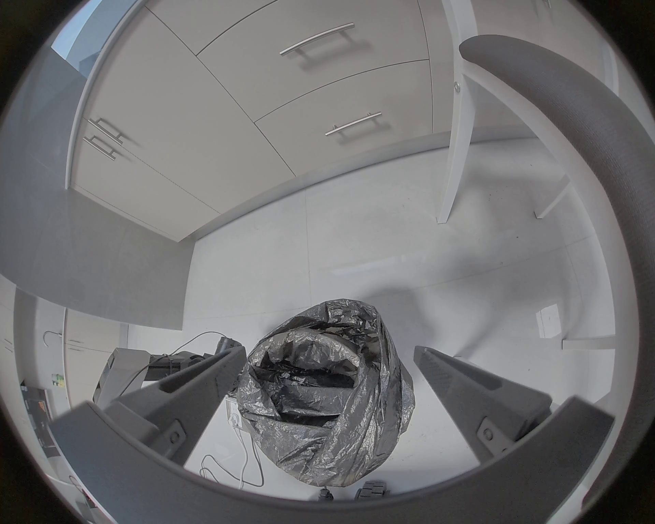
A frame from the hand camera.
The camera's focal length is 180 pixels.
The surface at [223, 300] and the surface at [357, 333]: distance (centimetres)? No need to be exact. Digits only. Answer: 63
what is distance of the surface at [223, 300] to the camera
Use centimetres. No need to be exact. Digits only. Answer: 66
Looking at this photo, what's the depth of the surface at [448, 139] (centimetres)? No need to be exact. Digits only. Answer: 45
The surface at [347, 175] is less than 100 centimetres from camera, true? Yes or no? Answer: yes
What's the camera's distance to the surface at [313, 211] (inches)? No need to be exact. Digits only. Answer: 24
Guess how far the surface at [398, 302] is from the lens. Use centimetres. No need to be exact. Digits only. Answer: 42
